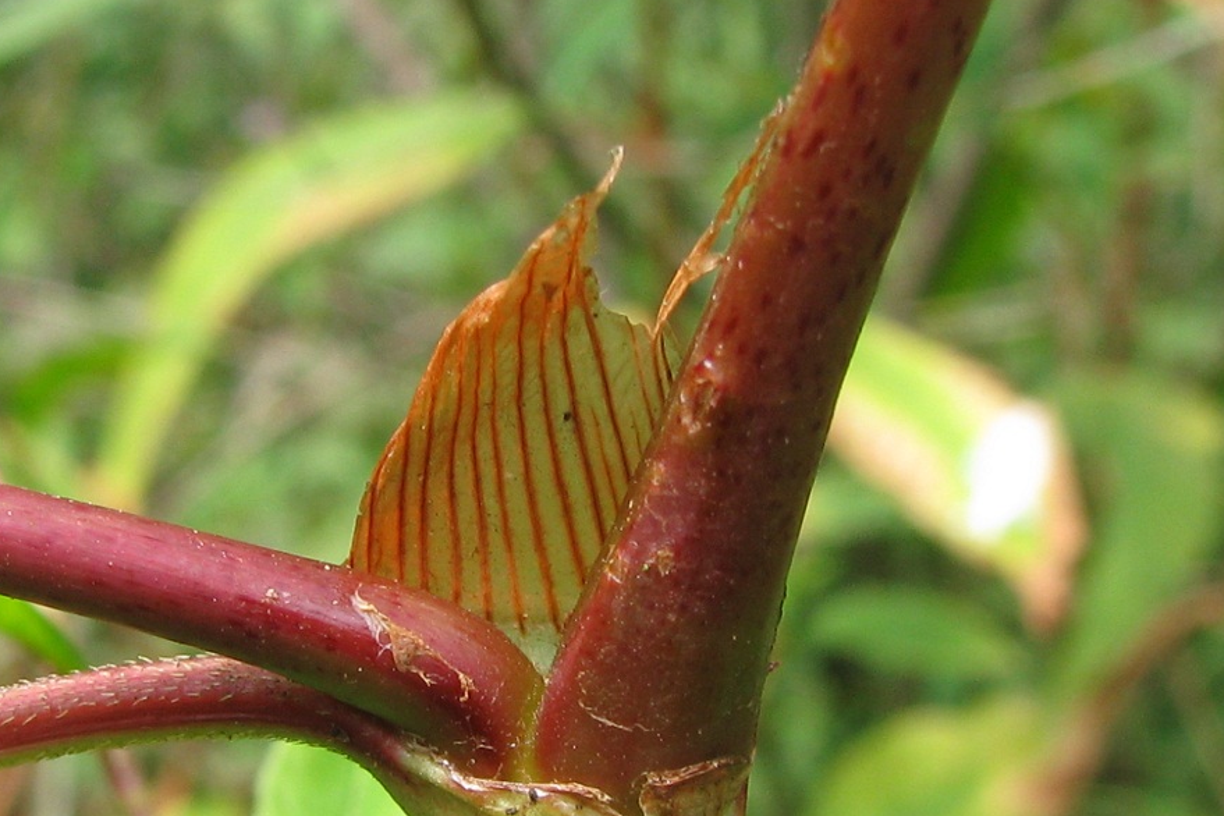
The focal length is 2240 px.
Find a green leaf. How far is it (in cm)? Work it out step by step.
Location: (276, 233)
Edges: (98, 469), (475, 92)
Apparent span = √((475 - 98)² + (469 - 92)²) = 533 px
Actual span ≈ 7.0 cm
Distance = focal length · actual span / apparent span = 2240 · 7.0 / 533 = 29.4 cm
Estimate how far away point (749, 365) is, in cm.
11.1
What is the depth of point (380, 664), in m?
0.11
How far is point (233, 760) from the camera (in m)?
0.38
